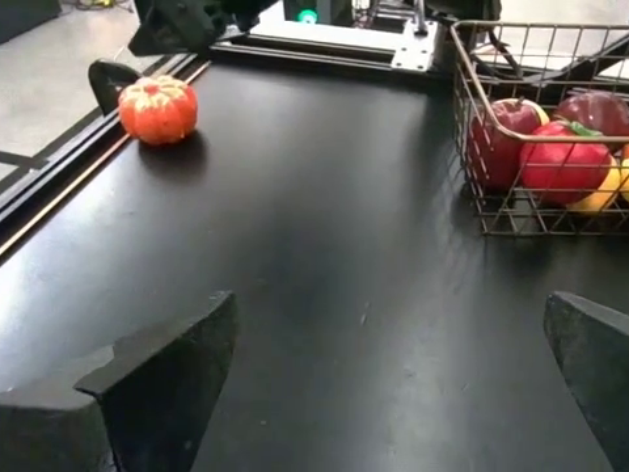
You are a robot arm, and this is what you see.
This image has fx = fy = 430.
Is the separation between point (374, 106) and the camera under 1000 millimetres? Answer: yep
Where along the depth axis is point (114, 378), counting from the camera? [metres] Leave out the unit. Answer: 0.066
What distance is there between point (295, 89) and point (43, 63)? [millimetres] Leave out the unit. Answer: 2933
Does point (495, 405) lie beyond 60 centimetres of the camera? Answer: nope
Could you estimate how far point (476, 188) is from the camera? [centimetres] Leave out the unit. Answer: 41.5
